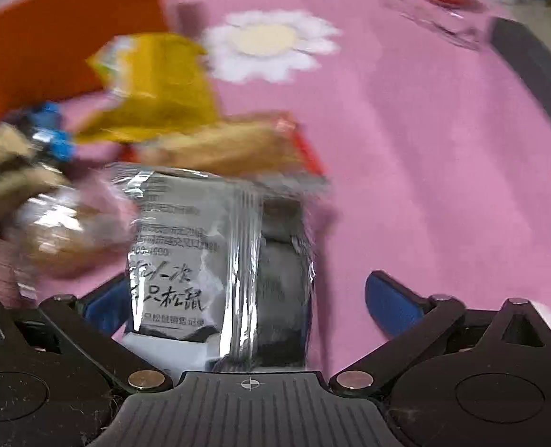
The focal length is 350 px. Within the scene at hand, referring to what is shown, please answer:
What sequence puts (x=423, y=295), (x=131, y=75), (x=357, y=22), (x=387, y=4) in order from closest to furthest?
(x=423, y=295) → (x=131, y=75) → (x=357, y=22) → (x=387, y=4)

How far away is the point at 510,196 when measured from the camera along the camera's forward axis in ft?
0.597

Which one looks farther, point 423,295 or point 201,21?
point 201,21

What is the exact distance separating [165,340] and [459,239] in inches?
5.88

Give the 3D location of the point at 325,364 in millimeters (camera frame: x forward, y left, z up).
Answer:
(139, -21, -59)

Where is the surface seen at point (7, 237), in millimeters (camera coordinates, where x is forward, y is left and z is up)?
(149, 141, -11)

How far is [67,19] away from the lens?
0.191m

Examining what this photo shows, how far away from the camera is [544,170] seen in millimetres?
193

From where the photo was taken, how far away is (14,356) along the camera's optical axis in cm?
5.3

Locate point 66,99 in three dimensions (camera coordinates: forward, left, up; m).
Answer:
(0.251, 0.179, 0.104)

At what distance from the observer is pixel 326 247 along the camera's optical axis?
0.559 ft

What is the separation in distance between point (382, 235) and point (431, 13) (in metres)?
0.301

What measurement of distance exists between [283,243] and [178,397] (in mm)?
70

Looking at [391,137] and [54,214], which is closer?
[54,214]

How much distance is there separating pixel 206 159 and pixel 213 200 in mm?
61

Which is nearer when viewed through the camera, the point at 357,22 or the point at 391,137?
the point at 391,137

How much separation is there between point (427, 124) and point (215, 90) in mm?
153

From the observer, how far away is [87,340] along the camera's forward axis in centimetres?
6.7

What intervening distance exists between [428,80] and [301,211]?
19.8 centimetres

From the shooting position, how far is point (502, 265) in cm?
15.8

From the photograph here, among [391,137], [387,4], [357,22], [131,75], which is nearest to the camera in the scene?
[131,75]

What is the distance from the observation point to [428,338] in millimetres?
73

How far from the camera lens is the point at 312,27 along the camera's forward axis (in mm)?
296
